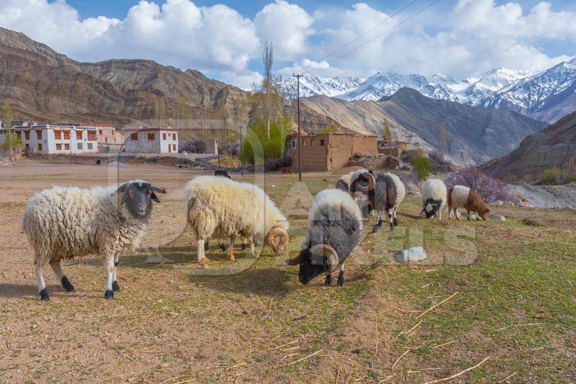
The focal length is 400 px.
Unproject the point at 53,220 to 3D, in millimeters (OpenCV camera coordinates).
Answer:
(-3396, 407, 5855)

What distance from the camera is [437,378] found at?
4.41 metres

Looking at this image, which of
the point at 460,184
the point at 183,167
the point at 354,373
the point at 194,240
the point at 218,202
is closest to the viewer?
the point at 354,373

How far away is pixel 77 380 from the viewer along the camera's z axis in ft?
13.3

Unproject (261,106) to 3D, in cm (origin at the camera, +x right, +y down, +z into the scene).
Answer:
(-409, -1308, 6194)

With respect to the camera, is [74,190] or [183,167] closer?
[74,190]

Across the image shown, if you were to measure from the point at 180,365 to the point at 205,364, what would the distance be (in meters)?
0.27

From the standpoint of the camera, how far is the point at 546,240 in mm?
9297

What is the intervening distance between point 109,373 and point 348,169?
127 ft

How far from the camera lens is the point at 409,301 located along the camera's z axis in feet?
20.7

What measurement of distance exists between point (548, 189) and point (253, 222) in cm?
3209

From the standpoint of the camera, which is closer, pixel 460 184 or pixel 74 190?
pixel 74 190

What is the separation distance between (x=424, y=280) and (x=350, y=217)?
1.70 m

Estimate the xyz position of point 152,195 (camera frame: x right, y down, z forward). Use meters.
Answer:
(-2.28, 0.06, 6.84)

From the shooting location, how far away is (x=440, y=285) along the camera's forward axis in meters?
6.87

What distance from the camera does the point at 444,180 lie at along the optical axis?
29.8 metres

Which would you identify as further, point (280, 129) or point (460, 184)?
point (280, 129)

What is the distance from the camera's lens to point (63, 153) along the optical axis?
64.2m

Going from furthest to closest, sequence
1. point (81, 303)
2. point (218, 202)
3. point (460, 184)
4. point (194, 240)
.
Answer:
1. point (460, 184)
2. point (194, 240)
3. point (218, 202)
4. point (81, 303)

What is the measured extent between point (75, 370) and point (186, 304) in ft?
6.50

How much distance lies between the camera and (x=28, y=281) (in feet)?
21.9

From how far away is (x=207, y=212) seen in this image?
790cm

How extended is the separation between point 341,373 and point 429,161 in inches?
1817
